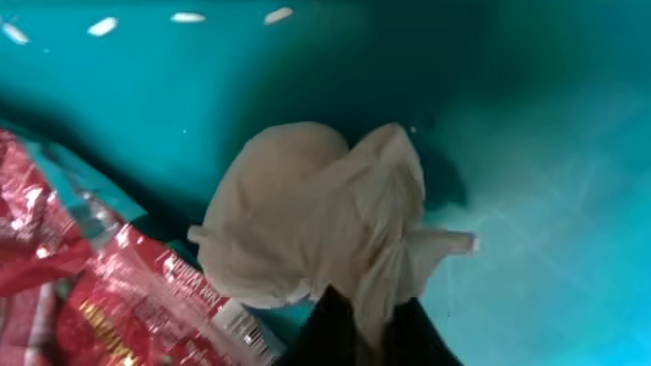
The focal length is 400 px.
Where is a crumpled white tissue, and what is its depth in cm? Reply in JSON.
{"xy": [309, 213], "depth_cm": 8.5}
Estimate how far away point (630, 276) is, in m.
0.100
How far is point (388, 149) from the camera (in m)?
0.086
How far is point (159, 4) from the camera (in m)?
0.086
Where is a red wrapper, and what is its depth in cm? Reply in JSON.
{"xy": [63, 256], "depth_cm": 10.3}
